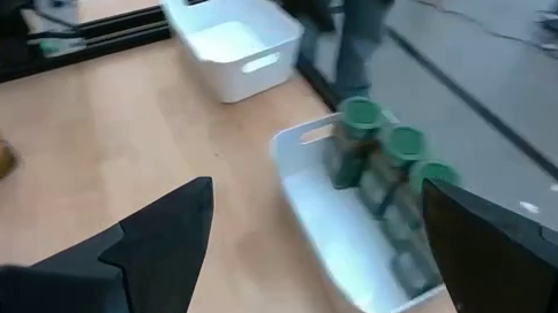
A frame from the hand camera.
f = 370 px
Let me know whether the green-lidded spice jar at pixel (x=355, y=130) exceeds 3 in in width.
no
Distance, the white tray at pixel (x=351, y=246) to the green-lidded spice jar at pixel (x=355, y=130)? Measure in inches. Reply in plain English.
Approximately 4.9 in.
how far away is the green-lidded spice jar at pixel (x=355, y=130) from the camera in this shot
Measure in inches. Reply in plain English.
Approximately 14.2 in.
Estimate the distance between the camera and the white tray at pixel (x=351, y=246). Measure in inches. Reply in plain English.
15.3 in from the camera.
